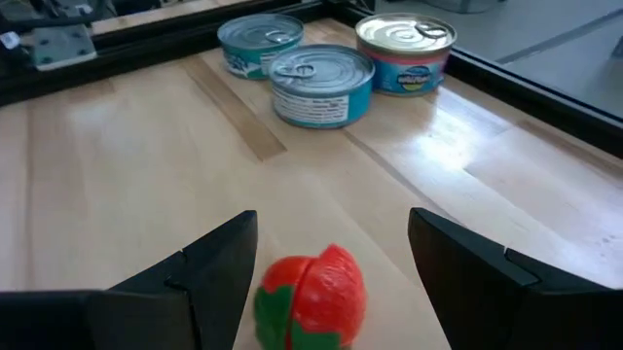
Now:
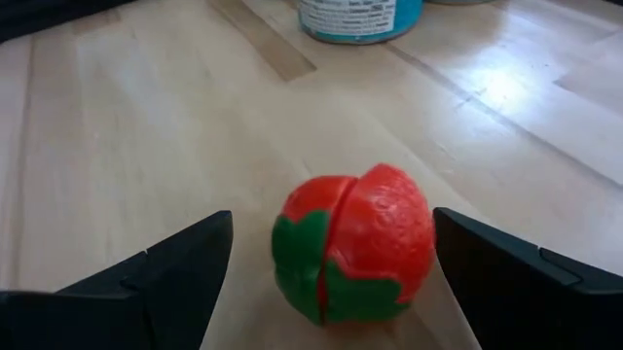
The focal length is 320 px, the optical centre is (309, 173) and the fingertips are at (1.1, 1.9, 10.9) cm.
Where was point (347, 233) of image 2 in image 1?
[306, 301]
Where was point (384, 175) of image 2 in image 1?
[332, 257]
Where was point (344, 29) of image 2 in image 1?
[308, 118]
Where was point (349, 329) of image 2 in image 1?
out of view
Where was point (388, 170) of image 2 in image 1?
[336, 252]
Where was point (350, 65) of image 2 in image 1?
[313, 147]
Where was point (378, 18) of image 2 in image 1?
[335, 112]
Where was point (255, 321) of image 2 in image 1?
out of view
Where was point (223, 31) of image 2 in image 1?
[207, 109]
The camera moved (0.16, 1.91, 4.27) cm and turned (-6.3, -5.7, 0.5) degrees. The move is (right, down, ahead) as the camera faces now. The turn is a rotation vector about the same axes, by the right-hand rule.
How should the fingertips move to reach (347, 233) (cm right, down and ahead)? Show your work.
Match in image 1: (306, 301)
Lens distortion: small
With the camera's turn undone = (306, 301) rotated by (6.3, 5.7, -0.5) degrees = (338, 262)
Disparity in y = 262 - 233 = 29 px
Pixels from centre = 262 - 173 = 89 px
Depth = (focal length × move down - pixels from centre × move ahead) / disparity = (320 × 1.91 - 89 × 4.27) / 29 = (611.2 - 380.03) / 29 = 231.17 / 29 = 8.0 cm
Right of the camera = (x - centre x) × depth / focal length = (347 - 309) × 8.0 / 320 = 0.9 cm
Down from the camera = (y - centre y) × depth / focal length = (233 - 173) × 8.0 / 320 = 1.5 cm
From the fingertips = (right, down, depth) - fingertips = (0.9, 1.5, 8.0) - (1.1, 1.9, 10.9) = (-0.2, -0.4, -2.9) cm
If I closed now, would that point be between the fingertips? maybe
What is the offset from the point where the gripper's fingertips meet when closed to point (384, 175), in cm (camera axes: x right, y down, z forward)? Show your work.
Match in image 1: (332, 257)
Lens distortion: small
With the camera's turn undone = (332, 257) rotated by (6.3, 5.7, -0.5) degrees = (364, 221)
Disparity in y = 221 - 175 = 46 px
Pixels from centre = 221 - 173 = 48 px
Depth = (focal length × move down - pixels from centre × move ahead) / disparity = (320 × 1.91 - 48 × 4.27) / 46 = (611.2 - 204.96) / 46 = 406.24 / 46 = 8.8 cm
Right of the camera = (x - centre x) × depth / focal length = (384 - 309) × 8.8 / 320 = 2.1 cm
Down from the camera = (y - centre y) × depth / focal length = (175 - 173) × 8.8 / 320 = 0.1 cm
From the fingertips = (right, down, depth) - fingertips = (2.1, 0.1, 8.8) - (1.1, 1.9, 10.9) = (1.0, -1.8, -2.1) cm
If I closed now, would that point be between the fingertips? no
